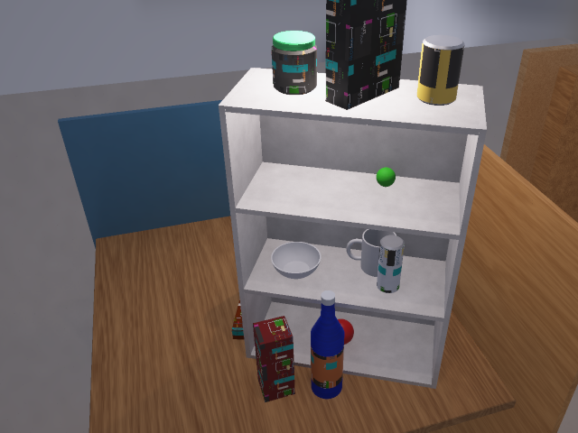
Depth-wise, the bottle near x=327, y=350 or the point at x=301, y=330: which comes first?
The bottle near x=327, y=350.
Depth-wise, the ball near x=386, y=177 or the bowl near x=295, y=259: which comes first?
The ball.
Depth-wise, the point at x=346, y=354 or the can near x=440, y=69: which comes first?
The can near x=440, y=69.
Depth-wise, the point at x=55, y=361 or the point at x=306, y=306: which comes first?
The point at x=306, y=306.
Depth-wise, the point at x=231, y=96 or the point at x=184, y=427: which comes first?
The point at x=231, y=96.
